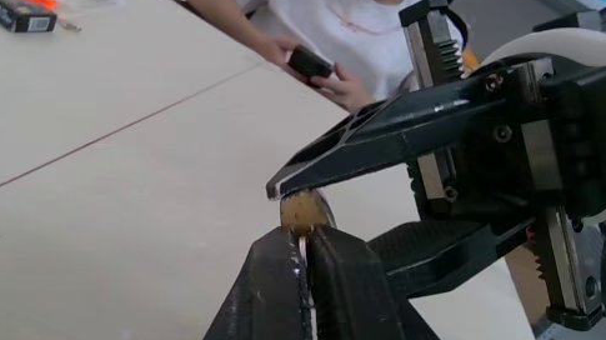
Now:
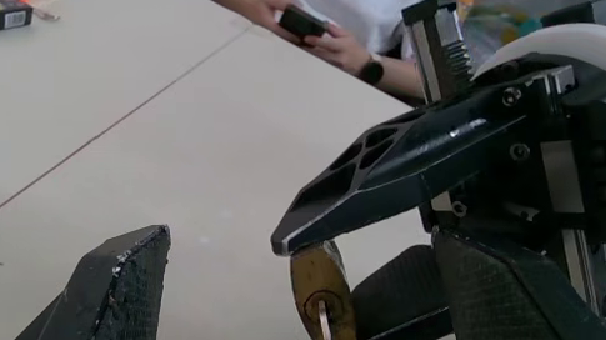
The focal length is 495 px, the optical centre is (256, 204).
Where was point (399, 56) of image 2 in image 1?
hidden
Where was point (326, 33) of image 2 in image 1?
[333, 74]
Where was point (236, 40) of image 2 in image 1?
[248, 72]
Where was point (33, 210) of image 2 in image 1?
[32, 193]
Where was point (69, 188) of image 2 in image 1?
[70, 178]
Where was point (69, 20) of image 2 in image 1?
[89, 33]
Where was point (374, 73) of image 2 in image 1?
hidden
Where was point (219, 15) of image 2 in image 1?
[233, 49]
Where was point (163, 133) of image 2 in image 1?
[168, 142]
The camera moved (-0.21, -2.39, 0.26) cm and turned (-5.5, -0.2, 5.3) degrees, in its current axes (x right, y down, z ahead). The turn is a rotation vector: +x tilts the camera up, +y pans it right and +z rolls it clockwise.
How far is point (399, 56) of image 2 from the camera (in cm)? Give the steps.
Same point in image 1: hidden, so can't triangulate
Depth ≈ 102.4 cm
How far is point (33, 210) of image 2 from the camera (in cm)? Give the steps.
Same point in image 1: (32, 193)
Lens distortion: small
Without the rotation = (32, 193) rotated by (5.5, 0.2, -5.3) degrees = (31, 166)
Parallax in y = 166 - 210 = -44 px
Pixels from centre = 166 - 204 = -38 px
Depth = (focal length · move down - pixels from centre · move ahead) / parallax = (495 · (-2.39) - (-38) · 0.26) / (-44) = (-1183.05 - (-9.88)) / (-44) = -1173.17 / (-44) = 26.7 cm
